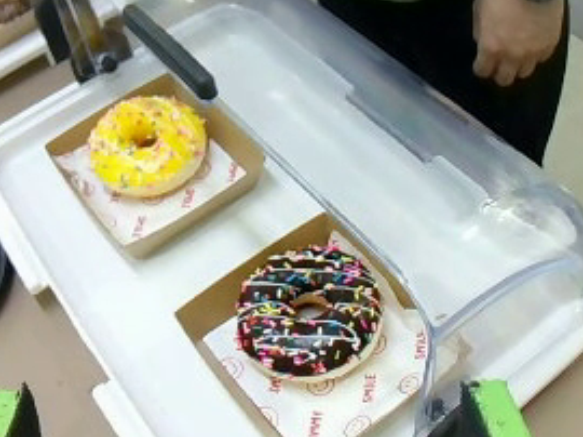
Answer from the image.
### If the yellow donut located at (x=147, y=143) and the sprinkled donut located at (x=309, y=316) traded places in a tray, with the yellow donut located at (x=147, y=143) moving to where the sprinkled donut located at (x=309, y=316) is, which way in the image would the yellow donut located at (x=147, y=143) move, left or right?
Right

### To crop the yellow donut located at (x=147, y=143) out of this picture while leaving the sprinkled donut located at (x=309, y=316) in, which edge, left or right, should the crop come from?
Left

